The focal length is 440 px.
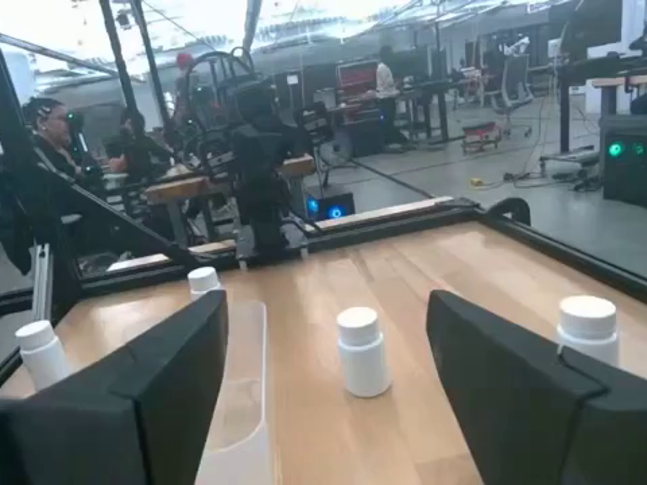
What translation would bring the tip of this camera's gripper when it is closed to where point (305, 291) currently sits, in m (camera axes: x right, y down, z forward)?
(-0.030, 0.053, 0.520)

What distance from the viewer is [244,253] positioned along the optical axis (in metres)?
0.75

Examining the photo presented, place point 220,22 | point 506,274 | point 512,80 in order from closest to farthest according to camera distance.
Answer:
point 506,274, point 220,22, point 512,80

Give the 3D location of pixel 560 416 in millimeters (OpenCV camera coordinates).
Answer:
(36, 27, 70)

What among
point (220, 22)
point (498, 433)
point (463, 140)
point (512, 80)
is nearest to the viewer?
point (498, 433)

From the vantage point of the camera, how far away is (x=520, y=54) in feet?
16.10

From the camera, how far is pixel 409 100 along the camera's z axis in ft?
18.58

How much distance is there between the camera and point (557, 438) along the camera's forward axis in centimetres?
7.0

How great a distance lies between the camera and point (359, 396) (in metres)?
0.40

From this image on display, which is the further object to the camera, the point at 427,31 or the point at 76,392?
the point at 427,31

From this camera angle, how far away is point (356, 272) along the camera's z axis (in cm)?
66.5

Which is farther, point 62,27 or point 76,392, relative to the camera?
point 62,27

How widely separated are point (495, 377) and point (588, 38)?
4.88 m

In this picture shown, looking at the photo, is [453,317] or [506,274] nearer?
[453,317]

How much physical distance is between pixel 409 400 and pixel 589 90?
478.6cm

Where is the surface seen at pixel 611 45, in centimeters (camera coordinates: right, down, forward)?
(243.1, -167.4, 383.2)

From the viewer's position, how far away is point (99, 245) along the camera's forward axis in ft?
2.57

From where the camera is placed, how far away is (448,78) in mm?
5471

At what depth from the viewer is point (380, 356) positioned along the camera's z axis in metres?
0.39

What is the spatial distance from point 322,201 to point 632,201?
2.30 m

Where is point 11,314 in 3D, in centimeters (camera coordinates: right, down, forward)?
(-55.7, 12.9, 73.2)

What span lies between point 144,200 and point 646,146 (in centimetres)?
333.0

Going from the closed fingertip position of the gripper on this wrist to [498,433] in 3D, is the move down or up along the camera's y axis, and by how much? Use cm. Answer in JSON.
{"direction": "down", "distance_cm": 1.8}

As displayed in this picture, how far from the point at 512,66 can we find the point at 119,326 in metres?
5.44

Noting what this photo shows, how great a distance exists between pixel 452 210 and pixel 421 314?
358mm

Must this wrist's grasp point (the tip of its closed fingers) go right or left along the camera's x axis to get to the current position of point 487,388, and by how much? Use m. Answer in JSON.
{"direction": "right", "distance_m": 0.030}

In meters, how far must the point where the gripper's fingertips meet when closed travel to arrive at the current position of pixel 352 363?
0.29
